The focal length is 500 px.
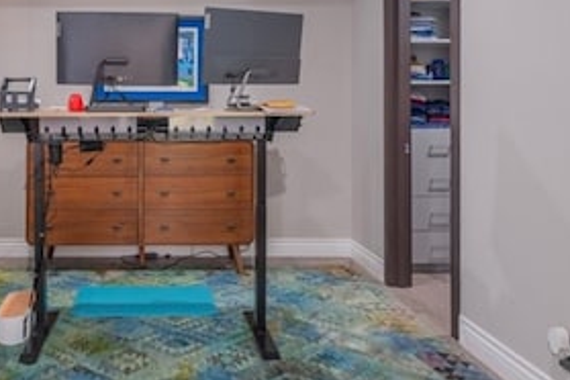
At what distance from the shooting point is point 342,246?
4.52 m

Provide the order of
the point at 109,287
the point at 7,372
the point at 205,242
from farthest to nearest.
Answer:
the point at 205,242 > the point at 109,287 > the point at 7,372

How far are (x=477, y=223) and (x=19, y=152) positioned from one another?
3304 millimetres

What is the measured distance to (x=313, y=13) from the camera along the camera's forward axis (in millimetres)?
4144

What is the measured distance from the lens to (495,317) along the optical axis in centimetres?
275

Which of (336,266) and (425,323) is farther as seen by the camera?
(336,266)

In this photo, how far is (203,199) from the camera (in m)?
3.79

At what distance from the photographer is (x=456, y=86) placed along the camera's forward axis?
2833 mm

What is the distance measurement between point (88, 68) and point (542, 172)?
3.12 m

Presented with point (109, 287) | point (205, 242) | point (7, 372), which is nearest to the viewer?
point (7, 372)

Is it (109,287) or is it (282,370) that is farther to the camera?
(109,287)

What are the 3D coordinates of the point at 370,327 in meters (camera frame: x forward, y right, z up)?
(3.18, 0.43, -0.74)

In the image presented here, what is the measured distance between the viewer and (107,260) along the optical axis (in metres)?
4.01

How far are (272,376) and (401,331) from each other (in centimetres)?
91

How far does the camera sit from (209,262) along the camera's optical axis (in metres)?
4.12

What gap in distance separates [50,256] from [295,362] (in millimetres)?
2261

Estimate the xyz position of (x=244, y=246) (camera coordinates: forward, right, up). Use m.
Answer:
(4.13, -0.38, -0.42)

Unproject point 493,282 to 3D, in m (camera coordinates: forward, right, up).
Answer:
(2.73, 0.94, -0.40)

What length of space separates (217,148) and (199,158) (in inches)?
6.3

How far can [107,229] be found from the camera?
12.0ft

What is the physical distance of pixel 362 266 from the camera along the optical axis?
4.29 m

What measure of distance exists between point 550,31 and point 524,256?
38.0 inches
